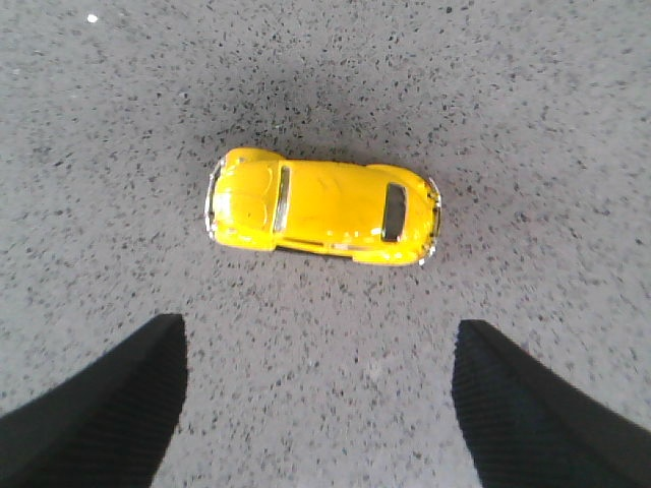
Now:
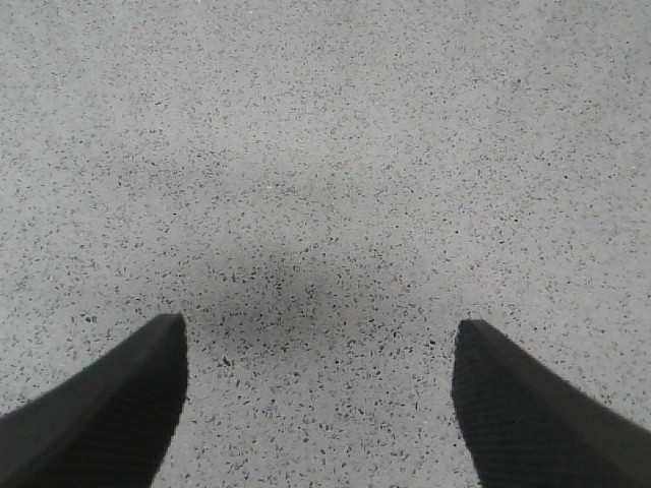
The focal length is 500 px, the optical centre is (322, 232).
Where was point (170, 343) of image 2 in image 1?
on the gripper
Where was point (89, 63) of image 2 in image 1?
out of view
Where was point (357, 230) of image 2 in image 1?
[343, 347]
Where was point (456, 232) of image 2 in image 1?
hidden
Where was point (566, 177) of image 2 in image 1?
[638, 242]
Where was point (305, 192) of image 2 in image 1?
[272, 294]
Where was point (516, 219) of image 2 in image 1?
[560, 316]
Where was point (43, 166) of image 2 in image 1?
out of view
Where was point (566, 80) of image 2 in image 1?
out of view
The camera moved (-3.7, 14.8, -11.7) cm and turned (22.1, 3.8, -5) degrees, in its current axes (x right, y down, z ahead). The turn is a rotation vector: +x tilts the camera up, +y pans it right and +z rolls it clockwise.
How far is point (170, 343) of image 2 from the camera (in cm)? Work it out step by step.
Same point in image 1: it moves with the camera, so can't triangulate
Depth ≈ 10.5 cm
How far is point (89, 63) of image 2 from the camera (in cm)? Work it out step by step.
Same point in image 1: out of view, so can't triangulate
Depth ≈ 38.6 cm
